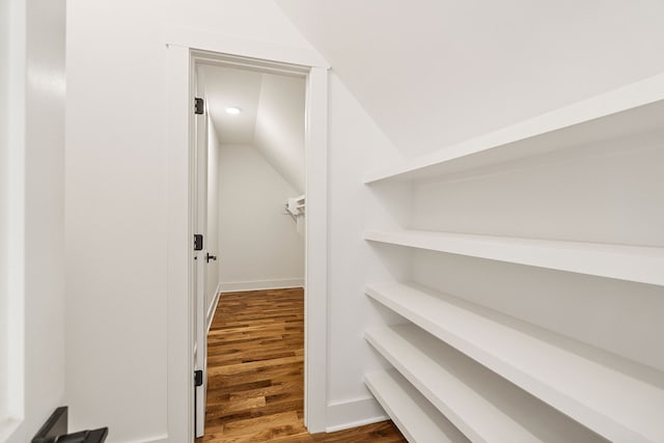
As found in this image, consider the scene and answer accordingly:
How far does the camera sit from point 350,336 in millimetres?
1543

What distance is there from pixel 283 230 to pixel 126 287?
317cm

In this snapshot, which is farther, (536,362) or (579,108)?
(536,362)

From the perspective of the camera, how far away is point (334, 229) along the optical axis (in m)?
1.50

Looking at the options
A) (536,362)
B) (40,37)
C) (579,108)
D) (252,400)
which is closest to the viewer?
(40,37)

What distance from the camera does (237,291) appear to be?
412 cm

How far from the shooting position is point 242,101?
277 cm

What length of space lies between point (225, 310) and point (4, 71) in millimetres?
3385

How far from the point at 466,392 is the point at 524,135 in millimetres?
895

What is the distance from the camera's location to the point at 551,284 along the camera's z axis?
3.15ft

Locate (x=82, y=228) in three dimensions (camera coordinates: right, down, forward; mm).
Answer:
(-1036, 30, 1194)

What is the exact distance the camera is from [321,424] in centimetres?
147

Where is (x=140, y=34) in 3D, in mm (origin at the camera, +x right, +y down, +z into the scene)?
(-827, -807, 1243)

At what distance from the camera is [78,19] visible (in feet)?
3.86

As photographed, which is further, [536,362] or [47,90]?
[536,362]

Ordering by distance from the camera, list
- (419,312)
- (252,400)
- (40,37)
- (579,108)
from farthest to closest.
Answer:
(252,400) → (419,312) → (579,108) → (40,37)

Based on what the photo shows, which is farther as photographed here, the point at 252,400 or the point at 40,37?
the point at 252,400

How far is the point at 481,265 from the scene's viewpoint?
1231 millimetres

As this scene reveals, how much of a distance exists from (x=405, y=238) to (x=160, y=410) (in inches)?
52.4

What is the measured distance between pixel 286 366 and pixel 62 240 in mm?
2004

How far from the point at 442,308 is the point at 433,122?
80 cm

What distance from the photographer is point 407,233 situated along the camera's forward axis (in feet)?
4.16

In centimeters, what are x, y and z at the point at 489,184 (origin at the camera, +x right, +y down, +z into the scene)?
(65, -15, 119)
